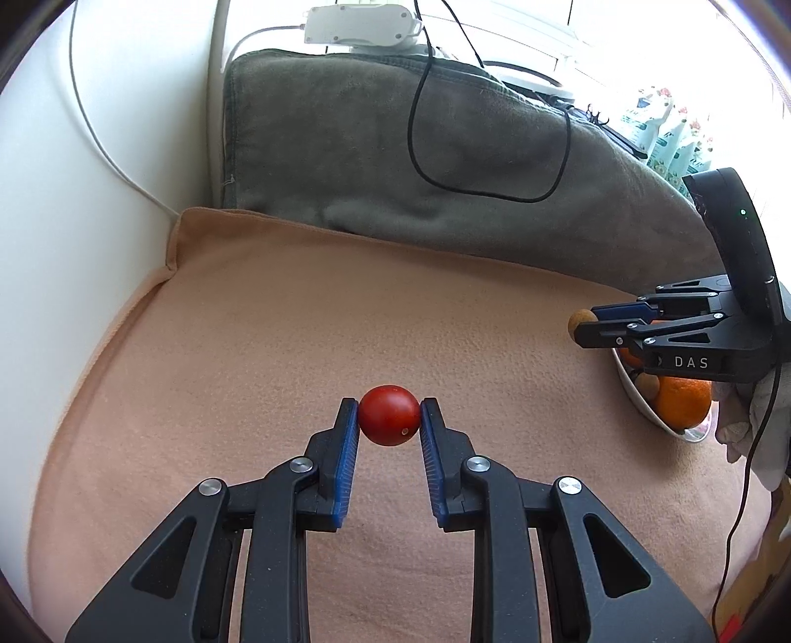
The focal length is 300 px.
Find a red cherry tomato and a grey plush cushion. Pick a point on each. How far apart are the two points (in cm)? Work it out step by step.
Red cherry tomato: at (388, 414), depth ~ 10.5 cm
Grey plush cushion: at (314, 128), depth ~ 23.0 cm
Difference in the image plane ~ 22.6 cm
Depth difference = 23.0 - 10.5 = 12.5 cm
Total distance = sqrt(difference in the image plane**2 + depth difference**2) = sqrt(22.6**2 + 12.5**2) = 25.8 cm
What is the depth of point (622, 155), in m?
0.216
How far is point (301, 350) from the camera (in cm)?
20.0
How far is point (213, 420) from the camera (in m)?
0.150
